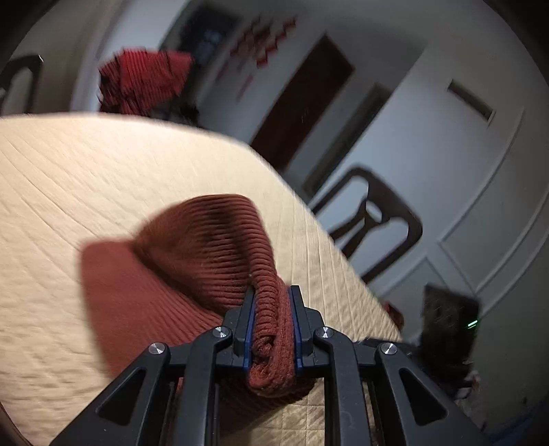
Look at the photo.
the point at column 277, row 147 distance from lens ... 2800 mm
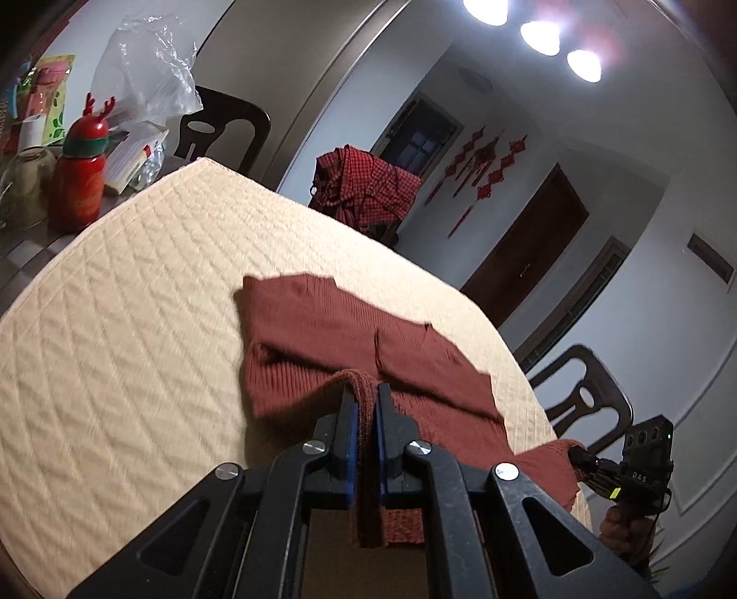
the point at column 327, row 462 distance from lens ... 78 mm
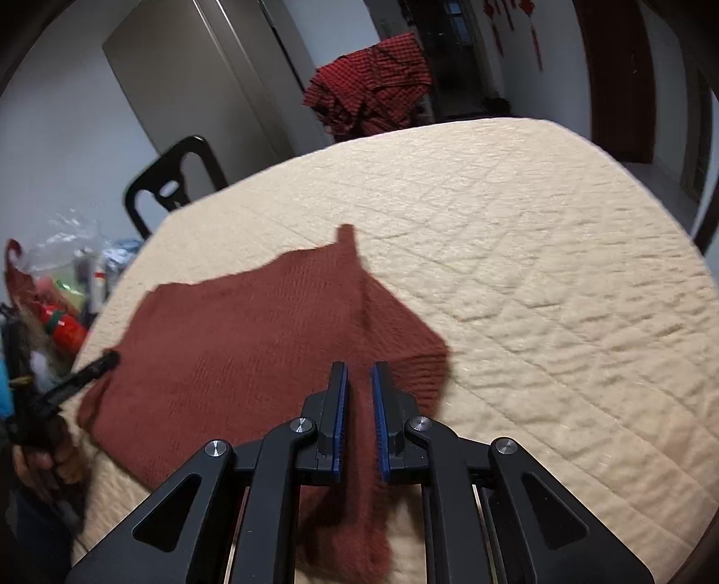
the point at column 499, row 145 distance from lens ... 261 mm
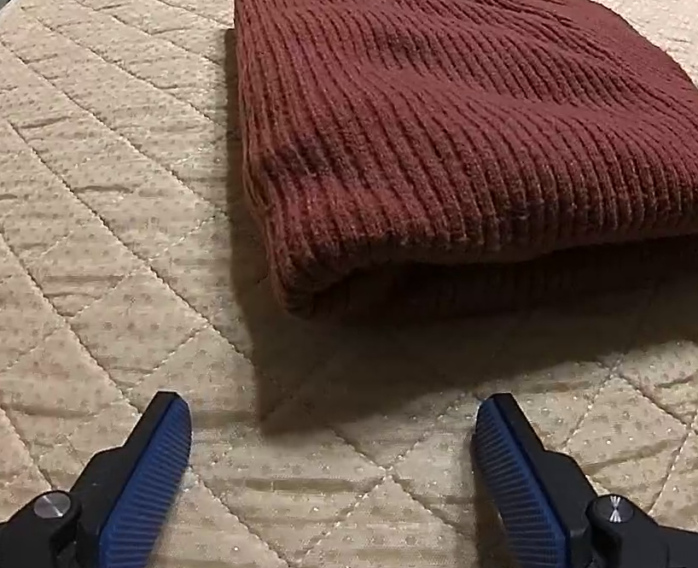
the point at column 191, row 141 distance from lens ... 184 mm
